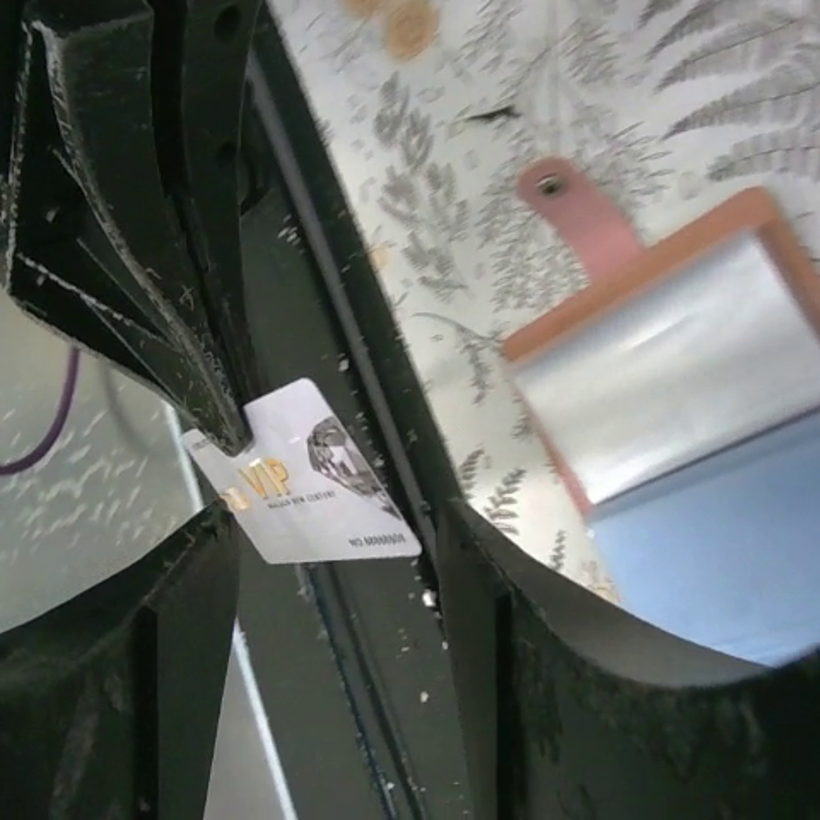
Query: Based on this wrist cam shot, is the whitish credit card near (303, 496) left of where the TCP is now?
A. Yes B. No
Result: A
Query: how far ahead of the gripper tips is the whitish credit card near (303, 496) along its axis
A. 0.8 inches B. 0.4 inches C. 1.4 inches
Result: C
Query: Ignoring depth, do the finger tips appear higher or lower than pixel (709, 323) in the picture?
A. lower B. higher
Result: A
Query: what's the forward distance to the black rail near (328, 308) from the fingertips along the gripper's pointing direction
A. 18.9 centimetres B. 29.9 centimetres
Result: A
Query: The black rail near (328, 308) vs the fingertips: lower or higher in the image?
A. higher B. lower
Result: A
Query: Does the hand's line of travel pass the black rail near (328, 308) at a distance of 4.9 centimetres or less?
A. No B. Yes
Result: A
